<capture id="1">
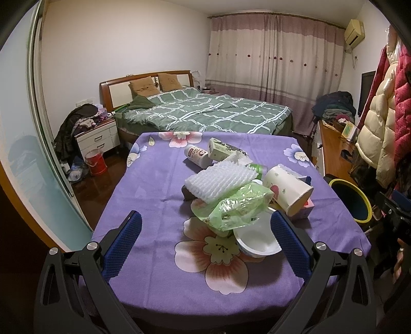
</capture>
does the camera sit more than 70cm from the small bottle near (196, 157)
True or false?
false
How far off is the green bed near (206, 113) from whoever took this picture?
150.3cm
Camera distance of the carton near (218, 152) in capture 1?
39.2cm
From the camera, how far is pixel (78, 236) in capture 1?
65.8cm
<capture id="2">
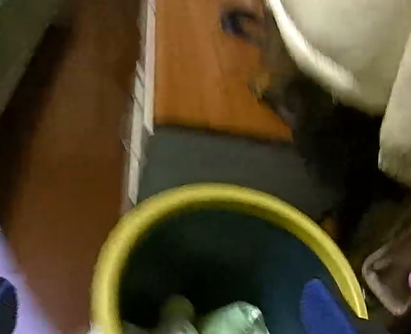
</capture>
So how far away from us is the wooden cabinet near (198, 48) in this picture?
84.4cm
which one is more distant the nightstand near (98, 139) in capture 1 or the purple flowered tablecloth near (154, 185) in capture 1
the nightstand
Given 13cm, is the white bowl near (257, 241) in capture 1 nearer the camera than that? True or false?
false
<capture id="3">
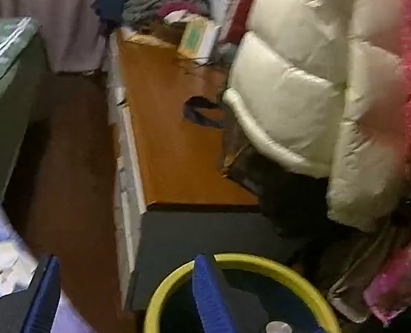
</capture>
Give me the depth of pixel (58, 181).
159.3cm
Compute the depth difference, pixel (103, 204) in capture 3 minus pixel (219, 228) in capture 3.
78.8cm
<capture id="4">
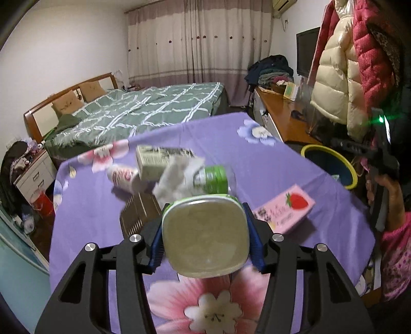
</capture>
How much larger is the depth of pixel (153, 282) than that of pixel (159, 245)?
7.7cm
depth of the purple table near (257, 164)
33.3cm
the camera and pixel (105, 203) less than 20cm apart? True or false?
false
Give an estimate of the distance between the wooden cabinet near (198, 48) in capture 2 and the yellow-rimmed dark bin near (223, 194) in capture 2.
55.9cm
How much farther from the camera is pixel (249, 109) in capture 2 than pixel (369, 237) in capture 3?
21.6cm
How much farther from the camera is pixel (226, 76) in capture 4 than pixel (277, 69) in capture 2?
191.9cm
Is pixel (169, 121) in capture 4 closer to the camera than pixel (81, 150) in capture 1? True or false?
true
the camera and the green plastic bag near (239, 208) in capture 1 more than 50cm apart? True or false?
false
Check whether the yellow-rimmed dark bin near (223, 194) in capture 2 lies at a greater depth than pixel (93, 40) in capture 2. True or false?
false
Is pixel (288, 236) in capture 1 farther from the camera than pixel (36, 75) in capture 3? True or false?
false
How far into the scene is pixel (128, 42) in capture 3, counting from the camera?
172.3cm
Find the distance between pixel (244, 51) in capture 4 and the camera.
225.6cm
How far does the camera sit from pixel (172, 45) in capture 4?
236.8cm
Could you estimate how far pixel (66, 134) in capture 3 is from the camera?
198.1cm
